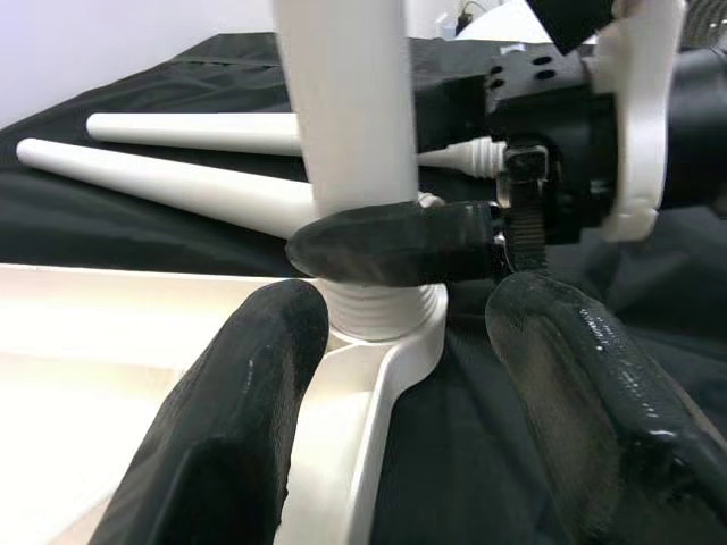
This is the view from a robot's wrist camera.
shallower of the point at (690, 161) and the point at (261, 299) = point at (261, 299)
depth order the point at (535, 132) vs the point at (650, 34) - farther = point at (535, 132)
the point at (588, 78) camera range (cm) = 13
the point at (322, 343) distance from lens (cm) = 10
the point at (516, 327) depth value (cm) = 8
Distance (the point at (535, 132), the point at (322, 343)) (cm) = 9
